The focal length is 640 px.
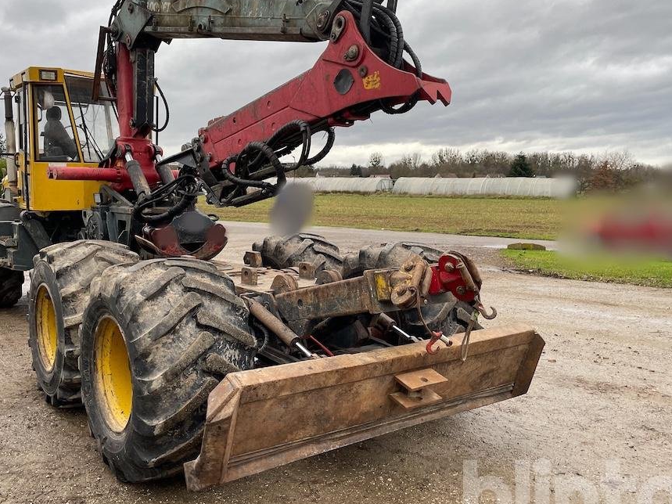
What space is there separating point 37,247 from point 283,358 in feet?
14.3

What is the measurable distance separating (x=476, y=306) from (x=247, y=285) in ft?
6.14

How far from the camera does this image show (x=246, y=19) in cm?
451

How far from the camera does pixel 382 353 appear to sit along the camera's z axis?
3740 mm

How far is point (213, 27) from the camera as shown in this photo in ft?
15.6

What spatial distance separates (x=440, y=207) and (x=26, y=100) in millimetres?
28401

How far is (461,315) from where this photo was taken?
4889 millimetres

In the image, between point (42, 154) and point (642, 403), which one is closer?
point (642, 403)

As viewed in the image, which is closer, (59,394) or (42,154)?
(59,394)

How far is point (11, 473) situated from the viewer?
389 centimetres

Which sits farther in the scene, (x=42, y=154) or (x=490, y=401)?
(x=42, y=154)

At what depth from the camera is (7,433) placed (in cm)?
450

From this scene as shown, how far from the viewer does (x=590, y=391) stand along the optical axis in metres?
5.69

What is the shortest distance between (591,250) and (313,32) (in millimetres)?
2192

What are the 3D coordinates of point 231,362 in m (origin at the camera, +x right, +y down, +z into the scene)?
(-0.56, 0.60, 3.48)

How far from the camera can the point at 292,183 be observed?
463cm

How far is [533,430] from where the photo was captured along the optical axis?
190 inches

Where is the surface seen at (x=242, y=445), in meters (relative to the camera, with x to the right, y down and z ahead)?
(-0.47, 0.98, 3.27)

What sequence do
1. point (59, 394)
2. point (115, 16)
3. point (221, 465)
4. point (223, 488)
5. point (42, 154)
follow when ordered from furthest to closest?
point (42, 154), point (115, 16), point (59, 394), point (223, 488), point (221, 465)

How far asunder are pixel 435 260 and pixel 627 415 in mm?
2003

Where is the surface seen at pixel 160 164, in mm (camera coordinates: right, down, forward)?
(-1586, -789, 5767)

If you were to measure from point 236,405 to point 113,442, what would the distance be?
116 centimetres

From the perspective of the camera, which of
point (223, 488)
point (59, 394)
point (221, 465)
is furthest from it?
point (59, 394)
